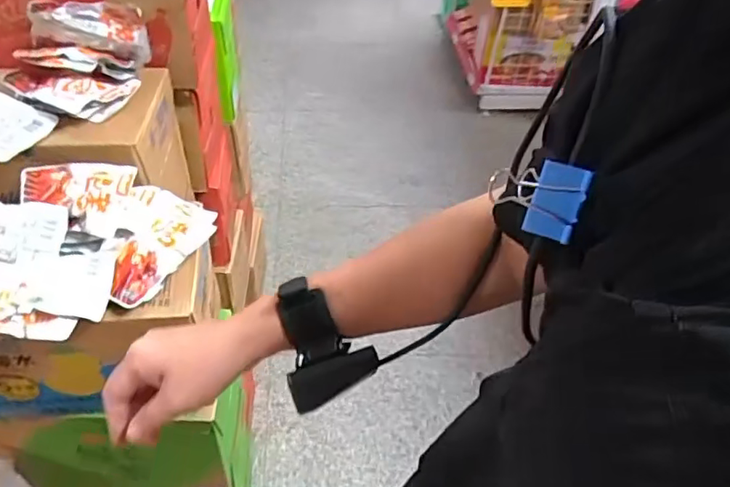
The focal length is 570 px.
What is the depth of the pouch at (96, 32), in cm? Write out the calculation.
Endpoints: (26, 12), (149, 39)
Actual span ~ 17.2 cm
Span in the image = sqrt((149 - 26)**2 + (39 - 12)**2) = 126 px
Distance from the camera = focal length * actual span / span in the image = 570 * 17.2 / 126 = 77.8 cm
